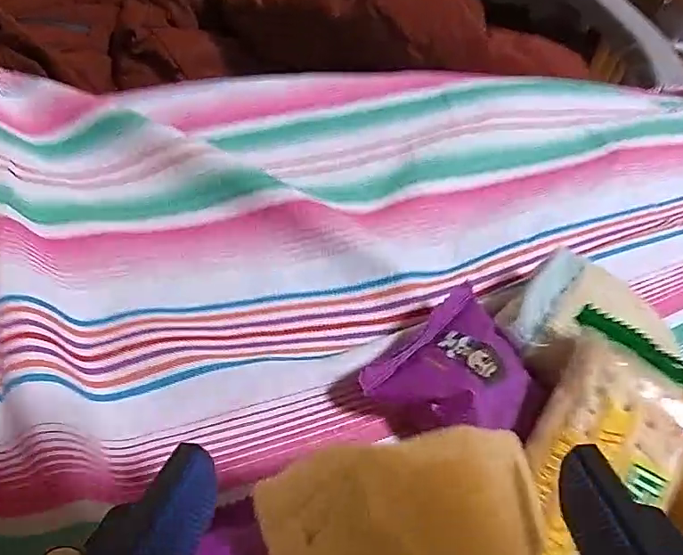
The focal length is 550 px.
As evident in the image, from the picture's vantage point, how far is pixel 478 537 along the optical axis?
108 millimetres

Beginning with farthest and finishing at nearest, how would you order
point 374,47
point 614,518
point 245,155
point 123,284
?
point 374,47 → point 245,155 → point 123,284 → point 614,518

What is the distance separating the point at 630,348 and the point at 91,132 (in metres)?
0.227

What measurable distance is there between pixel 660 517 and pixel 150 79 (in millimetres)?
487

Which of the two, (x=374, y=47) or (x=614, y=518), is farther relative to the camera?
(x=374, y=47)

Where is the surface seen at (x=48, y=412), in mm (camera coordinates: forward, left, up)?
(146, 89, -39)

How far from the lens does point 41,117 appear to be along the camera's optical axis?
221 mm

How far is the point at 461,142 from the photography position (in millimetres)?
258

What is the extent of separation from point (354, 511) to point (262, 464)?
0.164 ft

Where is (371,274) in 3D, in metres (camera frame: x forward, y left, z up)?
(0.206, -0.011, 0.001)

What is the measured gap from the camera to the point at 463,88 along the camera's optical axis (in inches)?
11.09

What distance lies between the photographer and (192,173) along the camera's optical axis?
0.216 metres

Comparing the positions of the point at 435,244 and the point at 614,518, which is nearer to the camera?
the point at 614,518

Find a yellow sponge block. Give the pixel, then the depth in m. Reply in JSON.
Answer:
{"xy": [401, 519], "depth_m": 0.113}

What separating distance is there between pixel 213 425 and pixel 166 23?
1.425ft

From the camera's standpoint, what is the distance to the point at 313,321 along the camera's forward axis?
191mm

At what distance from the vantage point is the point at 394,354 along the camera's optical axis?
0.168 m

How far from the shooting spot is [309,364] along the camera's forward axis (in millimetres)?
181
